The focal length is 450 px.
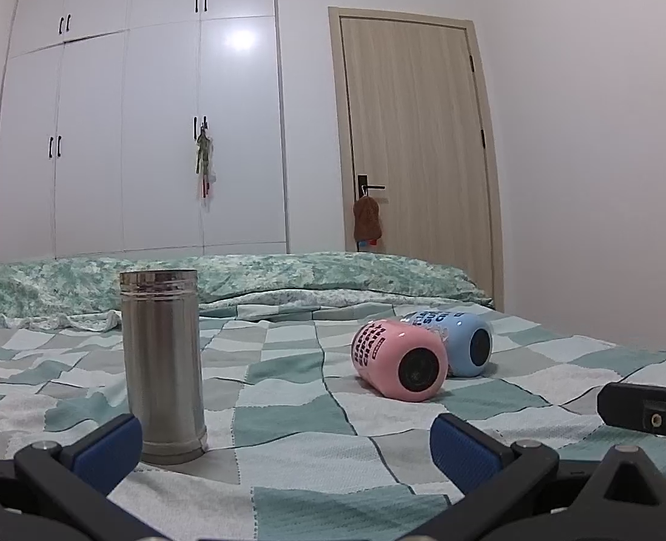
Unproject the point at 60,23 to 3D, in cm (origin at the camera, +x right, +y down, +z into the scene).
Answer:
(-164.4, -160.5, 216.9)

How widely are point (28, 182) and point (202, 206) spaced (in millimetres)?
1086

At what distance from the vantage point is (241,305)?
3.599ft

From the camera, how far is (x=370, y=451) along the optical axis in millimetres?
319

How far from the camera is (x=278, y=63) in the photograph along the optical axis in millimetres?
2381

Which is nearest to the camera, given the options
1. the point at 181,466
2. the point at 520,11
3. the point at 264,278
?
the point at 181,466

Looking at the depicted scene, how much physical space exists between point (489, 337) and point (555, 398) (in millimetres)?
153

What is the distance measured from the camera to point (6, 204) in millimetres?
2142

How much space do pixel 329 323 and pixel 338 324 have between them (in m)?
0.040

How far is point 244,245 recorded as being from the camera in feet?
7.711

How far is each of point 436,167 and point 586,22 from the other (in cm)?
121.3

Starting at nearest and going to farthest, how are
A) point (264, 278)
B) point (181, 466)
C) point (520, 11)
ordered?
point (181, 466)
point (264, 278)
point (520, 11)

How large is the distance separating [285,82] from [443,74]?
3.140 ft

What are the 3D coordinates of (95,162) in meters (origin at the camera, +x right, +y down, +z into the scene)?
(-1.296, -0.623, 2.227)

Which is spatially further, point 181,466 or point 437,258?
point 437,258

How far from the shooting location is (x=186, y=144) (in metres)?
2.303

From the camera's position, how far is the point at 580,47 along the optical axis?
1.689 metres

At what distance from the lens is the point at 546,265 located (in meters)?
2.200

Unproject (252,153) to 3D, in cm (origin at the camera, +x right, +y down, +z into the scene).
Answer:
(-42.0, -63.0, 235.8)

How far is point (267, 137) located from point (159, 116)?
0.619 meters

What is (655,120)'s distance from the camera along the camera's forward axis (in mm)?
1338

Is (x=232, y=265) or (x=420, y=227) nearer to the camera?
(x=232, y=265)

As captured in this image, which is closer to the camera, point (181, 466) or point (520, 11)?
point (181, 466)
